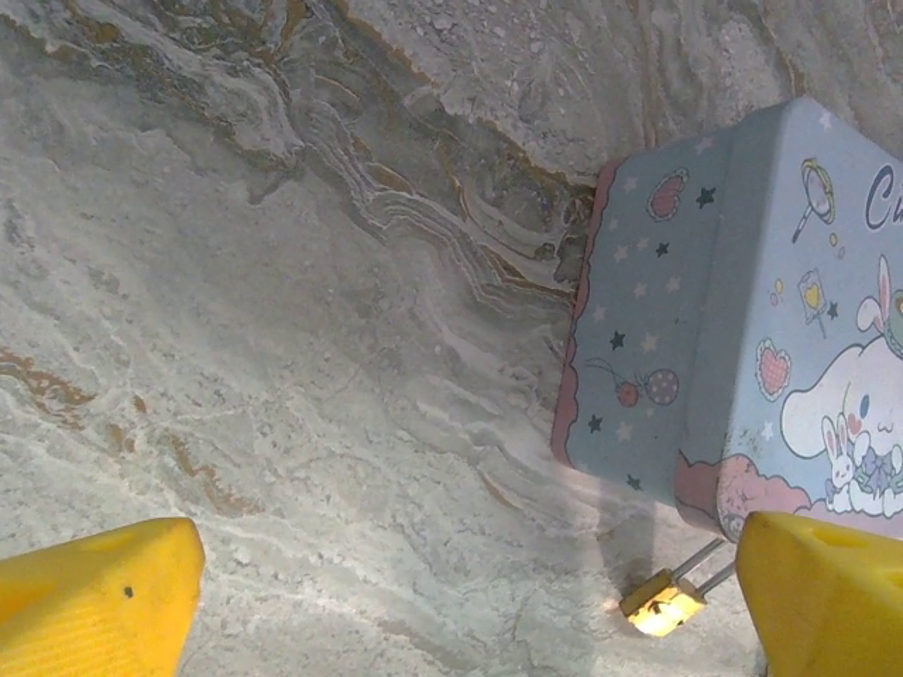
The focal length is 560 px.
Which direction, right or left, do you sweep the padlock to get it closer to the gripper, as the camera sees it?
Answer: left
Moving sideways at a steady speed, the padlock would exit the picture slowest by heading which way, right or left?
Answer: left
